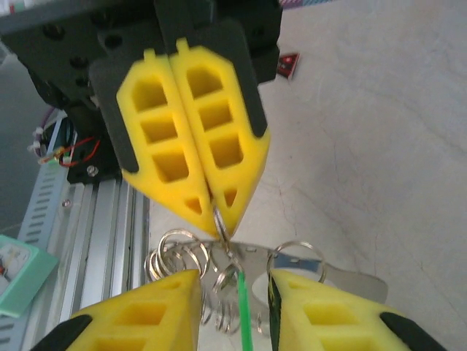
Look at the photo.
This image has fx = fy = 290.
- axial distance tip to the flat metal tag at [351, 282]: 12.2 cm.
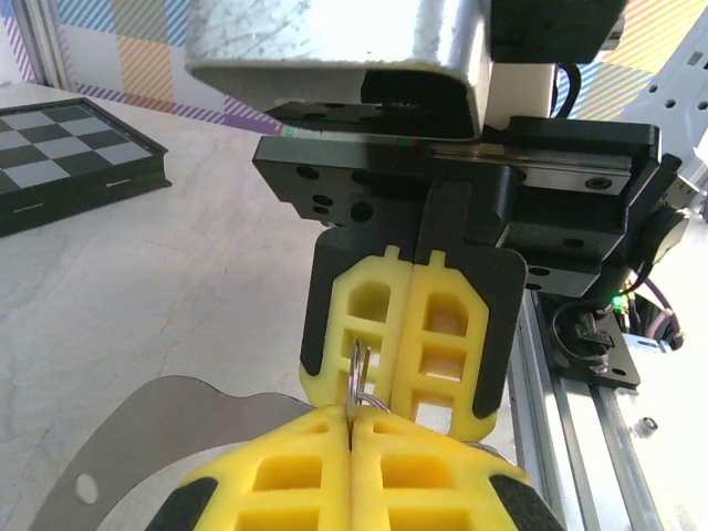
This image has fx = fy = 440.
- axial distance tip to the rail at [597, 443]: 14.5 cm.
